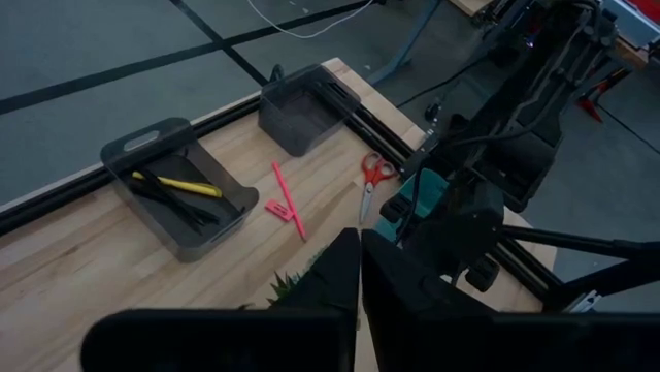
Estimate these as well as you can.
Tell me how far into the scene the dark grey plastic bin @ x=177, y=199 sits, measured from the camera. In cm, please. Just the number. 52.6
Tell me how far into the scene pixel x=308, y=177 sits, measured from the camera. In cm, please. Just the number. 66.1
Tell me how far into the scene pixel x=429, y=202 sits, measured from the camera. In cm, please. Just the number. 73.1
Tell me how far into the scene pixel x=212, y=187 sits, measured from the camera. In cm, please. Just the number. 55.5
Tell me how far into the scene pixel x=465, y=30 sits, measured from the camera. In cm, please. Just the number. 369.7
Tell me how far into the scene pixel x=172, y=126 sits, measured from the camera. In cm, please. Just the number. 52.2
